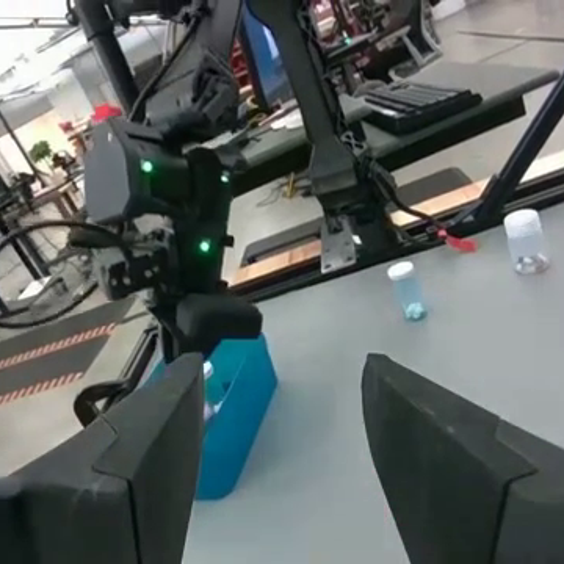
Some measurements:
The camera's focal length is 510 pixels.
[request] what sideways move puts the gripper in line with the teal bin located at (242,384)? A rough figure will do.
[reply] 7 mm to the left to line up with the teal bin located at (242,384).
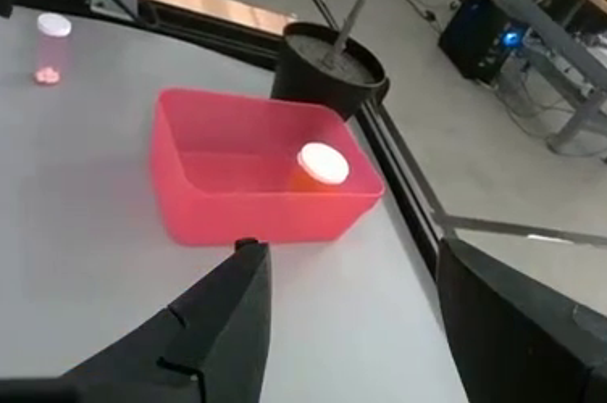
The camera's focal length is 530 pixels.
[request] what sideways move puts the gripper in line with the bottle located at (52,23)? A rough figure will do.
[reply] 239 mm to the left to line up with the bottle located at (52,23).
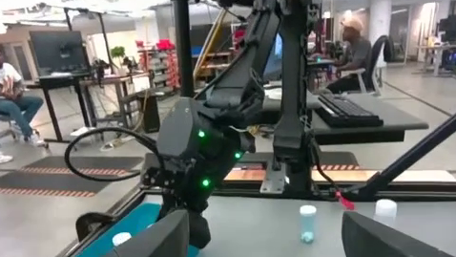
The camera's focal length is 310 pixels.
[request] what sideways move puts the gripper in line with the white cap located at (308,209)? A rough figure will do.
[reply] 107 mm to the right to line up with the white cap located at (308,209).
